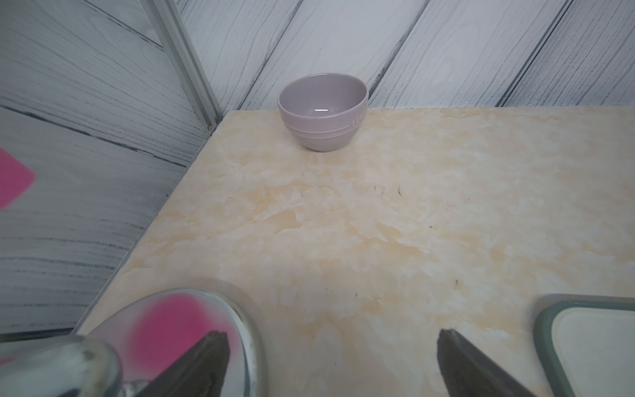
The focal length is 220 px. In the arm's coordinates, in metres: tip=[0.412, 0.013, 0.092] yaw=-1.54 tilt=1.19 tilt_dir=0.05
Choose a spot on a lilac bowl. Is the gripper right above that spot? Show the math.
Lilac bowl: pixel (322, 102)
Where the gripper would land: (326, 360)
Offset right in the picture ≈ 0.003 m
Offset up in the picture ≈ 0.286 m
Picture right, in the arm's axes = (cos(yaw), sin(yaw)) = (cos(-1.54), sin(-1.54)) = (0.031, -1.000)
Picture up, in the arm's axes = (-sin(yaw), cos(yaw)) = (1.000, 0.031)
Move = offset right × picture right + offset up × picture up = 0.003 × (0.031, -1.000) + 0.286 × (1.000, 0.031) = (0.286, 0.006) m
Target = tip + move = (0.412, 0.013) + (0.286, 0.006) = (0.698, 0.019) m
Length of the move = √(0.286² + 0.006²) = 0.286 m
Lined up (within 0.02 m)? 0.286 ≥ 0.02, so no
